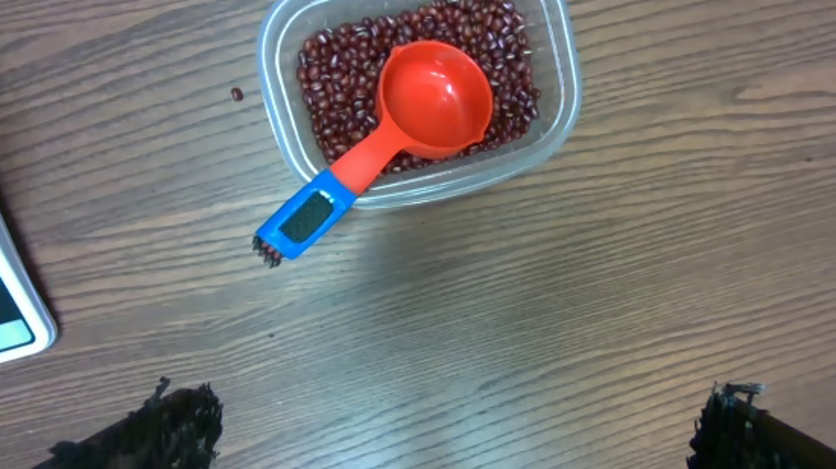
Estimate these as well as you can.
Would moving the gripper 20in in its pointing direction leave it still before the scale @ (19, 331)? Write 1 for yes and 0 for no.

0

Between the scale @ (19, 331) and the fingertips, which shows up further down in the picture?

In the picture, the fingertips appear further down.

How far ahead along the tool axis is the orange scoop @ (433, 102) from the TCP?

About 20.6cm.

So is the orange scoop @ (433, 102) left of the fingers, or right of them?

That's left.

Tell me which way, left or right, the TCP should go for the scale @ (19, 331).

Pretty sure it's left.

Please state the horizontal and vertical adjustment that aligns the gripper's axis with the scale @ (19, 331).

The gripper should go 26.9cm to the left and 10.4cm down.

